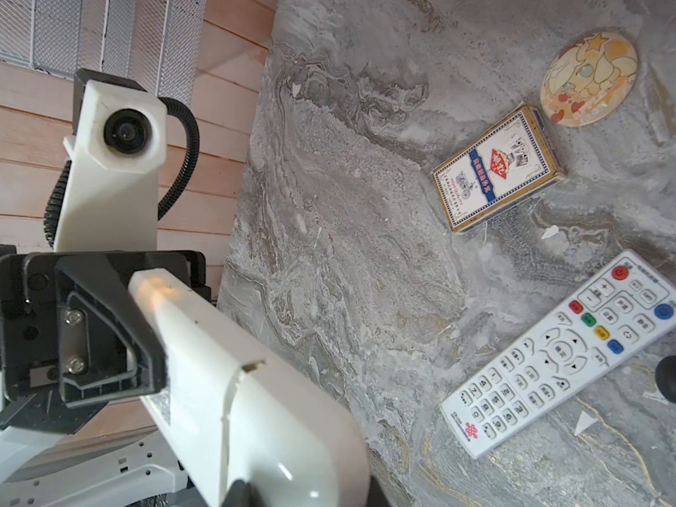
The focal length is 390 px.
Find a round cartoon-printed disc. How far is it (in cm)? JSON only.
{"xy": [589, 78], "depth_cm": 27.3}
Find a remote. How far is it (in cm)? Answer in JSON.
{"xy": [628, 306], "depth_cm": 24.6}
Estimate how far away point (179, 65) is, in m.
0.49
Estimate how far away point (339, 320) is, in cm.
47.8
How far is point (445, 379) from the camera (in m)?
0.37
